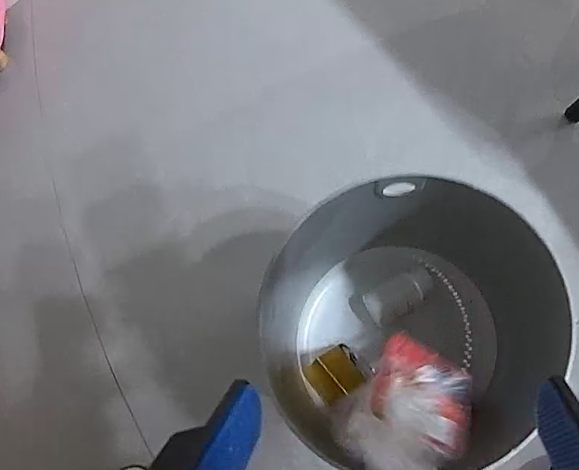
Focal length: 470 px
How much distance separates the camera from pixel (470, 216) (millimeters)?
The camera is 344 mm from pixel (470, 216).

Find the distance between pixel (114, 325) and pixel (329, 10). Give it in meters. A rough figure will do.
It comes to 0.58 m.

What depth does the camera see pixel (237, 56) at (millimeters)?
Roughly 695 mm.

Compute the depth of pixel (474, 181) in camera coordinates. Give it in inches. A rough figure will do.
It's 23 in away.

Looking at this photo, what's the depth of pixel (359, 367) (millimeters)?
Estimated at 500 mm.

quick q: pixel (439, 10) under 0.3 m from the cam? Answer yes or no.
no

